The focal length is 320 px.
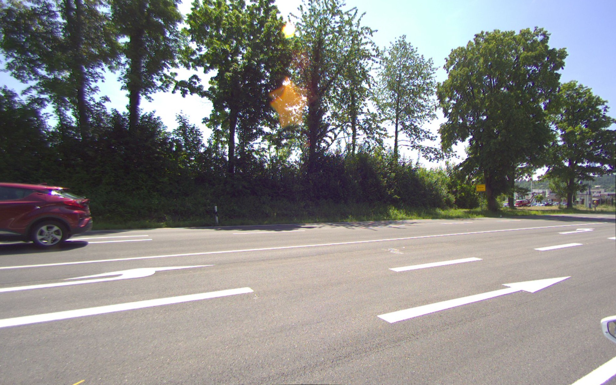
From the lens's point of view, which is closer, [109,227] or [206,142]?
[109,227]

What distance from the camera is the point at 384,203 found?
26827mm

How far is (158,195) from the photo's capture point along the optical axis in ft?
56.8

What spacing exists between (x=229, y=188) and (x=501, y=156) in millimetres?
25441

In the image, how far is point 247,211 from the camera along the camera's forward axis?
1923cm

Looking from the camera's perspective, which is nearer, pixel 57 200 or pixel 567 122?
pixel 57 200

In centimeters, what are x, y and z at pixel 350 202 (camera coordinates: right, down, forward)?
(315, 55, 2478)

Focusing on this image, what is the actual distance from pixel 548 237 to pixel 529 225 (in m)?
4.75

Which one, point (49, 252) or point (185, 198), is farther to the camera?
point (185, 198)

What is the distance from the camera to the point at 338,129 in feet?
87.4

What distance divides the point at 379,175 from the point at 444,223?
1195 cm

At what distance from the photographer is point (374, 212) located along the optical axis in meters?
24.8

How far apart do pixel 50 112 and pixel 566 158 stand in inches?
2357

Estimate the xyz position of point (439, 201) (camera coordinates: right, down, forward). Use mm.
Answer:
(13047, 653, 32061)

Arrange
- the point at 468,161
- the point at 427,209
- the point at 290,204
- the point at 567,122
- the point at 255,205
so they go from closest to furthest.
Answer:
the point at 255,205 → the point at 290,204 → the point at 427,209 → the point at 468,161 → the point at 567,122

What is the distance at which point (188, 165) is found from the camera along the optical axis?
20.7 metres

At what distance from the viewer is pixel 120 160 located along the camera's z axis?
55.6 feet

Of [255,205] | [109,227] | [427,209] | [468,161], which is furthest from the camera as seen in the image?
[468,161]

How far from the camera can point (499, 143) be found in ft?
95.9

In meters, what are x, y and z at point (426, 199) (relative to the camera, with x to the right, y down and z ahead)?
(11.35, 0.47, 30.94)

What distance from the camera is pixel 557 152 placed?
43.9 m

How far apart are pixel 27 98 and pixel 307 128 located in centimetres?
1732

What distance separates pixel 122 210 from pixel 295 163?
1621 cm
